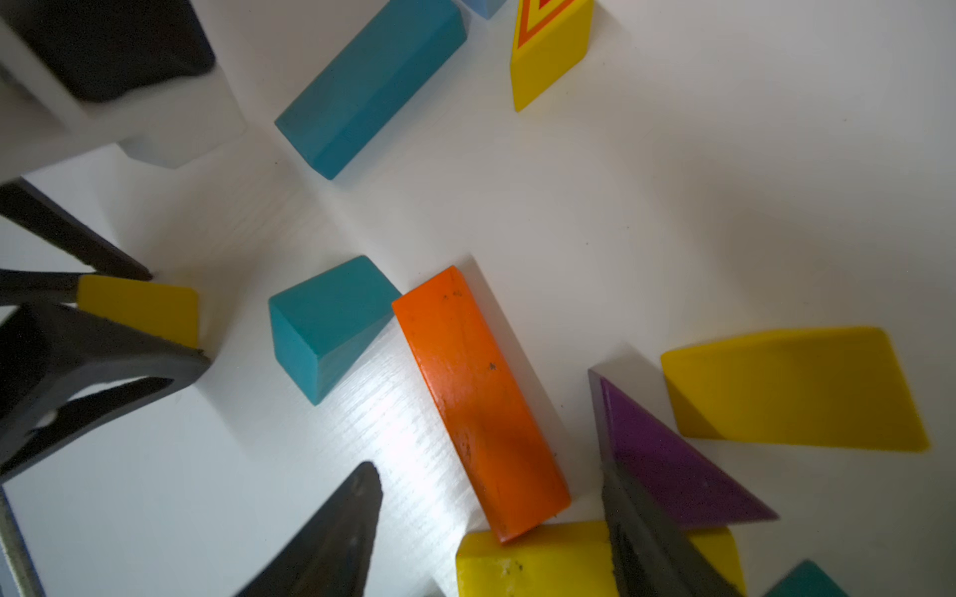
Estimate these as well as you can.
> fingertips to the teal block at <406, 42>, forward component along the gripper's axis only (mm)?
112 millimeters from the fingertips.
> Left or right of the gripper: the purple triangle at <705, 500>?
Pretty sure it's right.
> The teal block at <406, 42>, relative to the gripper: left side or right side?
The teal block at <406, 42>? left.
